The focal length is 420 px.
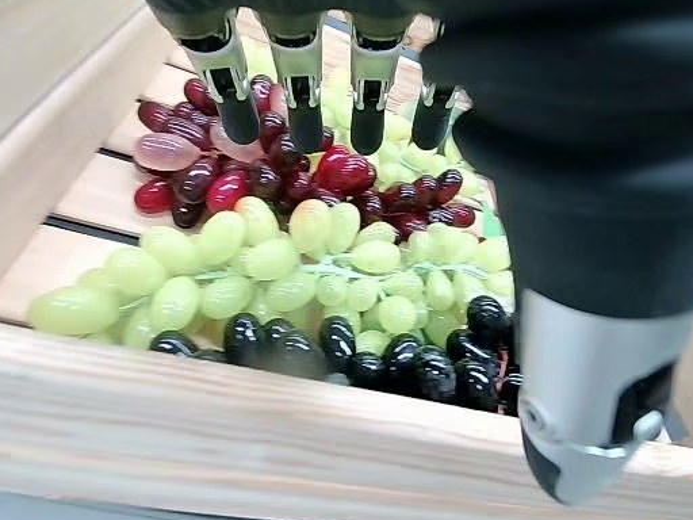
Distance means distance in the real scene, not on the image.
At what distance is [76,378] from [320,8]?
93 millimetres

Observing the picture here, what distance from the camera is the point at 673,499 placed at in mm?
161

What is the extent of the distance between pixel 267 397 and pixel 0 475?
0.105m

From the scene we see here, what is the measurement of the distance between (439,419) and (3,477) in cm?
14.3

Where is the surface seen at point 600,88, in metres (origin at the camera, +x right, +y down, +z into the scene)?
(0.027, -0.018, 0.045)

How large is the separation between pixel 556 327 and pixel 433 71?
1.71 inches

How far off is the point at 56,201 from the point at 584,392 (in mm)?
257

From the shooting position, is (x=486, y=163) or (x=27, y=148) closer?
(x=486, y=163)

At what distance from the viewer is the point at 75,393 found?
101 millimetres

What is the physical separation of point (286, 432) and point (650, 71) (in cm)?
10.9

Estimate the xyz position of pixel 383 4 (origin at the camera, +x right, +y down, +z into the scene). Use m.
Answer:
(0.007, -0.045, 0.075)

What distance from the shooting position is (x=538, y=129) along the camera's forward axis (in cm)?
5.2

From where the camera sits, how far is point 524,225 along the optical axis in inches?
2.39

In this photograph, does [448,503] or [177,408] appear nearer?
[177,408]

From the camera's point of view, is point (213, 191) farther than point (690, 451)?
Yes

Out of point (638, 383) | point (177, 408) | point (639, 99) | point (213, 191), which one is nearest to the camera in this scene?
point (639, 99)

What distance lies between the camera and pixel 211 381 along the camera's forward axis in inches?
4.11

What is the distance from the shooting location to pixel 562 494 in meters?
0.085

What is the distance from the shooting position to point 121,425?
11.3 centimetres

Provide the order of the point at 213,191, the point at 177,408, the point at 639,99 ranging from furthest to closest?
the point at 213,191, the point at 177,408, the point at 639,99

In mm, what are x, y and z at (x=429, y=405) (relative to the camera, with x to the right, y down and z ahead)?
(24, 43, 122)

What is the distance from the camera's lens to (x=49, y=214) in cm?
22.8

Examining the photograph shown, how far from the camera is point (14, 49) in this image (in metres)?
0.163
